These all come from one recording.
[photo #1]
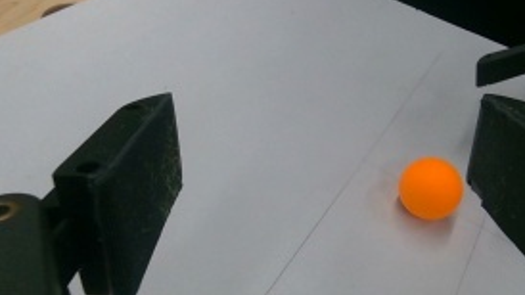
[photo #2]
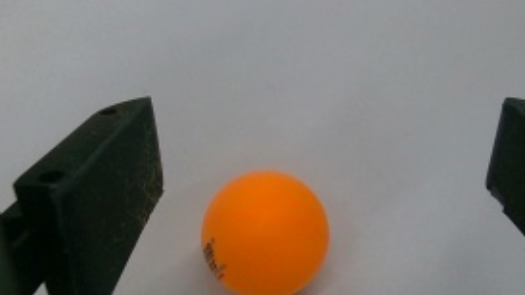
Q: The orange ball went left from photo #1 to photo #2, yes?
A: yes
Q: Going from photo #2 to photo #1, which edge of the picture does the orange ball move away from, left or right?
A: left
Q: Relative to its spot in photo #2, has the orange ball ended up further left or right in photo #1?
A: right
